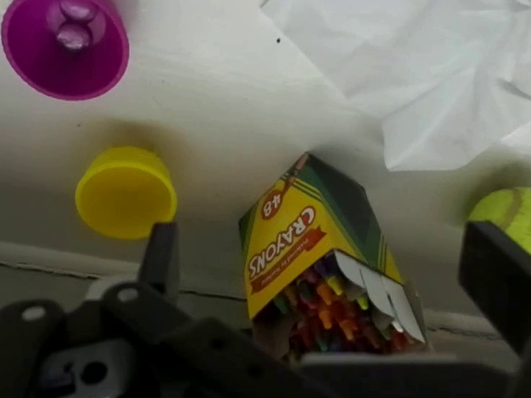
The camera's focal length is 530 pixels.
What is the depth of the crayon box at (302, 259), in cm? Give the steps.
Real span ≈ 8.6 cm
Opposite edges: (244, 267), (387, 248)
Span in pixels = √((387 − 244)² + (267 − 248)²) = 144 px
Distance from the camera = focal length × real span ÷ span in pixels = 530 × 8.6 ÷ 144 = 31.7 cm
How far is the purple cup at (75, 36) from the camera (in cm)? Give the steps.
Real span ≈ 5.8 cm
Opposite edges: (13, 68), (120, 14)
Span in pixels = √((120 − 13)² + (68 − 14)²) = 120 px
Distance from the camera = focal length × real span ÷ span in pixels = 530 × 5.8 ÷ 120 = 25.6 cm
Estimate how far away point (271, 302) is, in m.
0.295
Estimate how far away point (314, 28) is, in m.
0.279
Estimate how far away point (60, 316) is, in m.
0.107
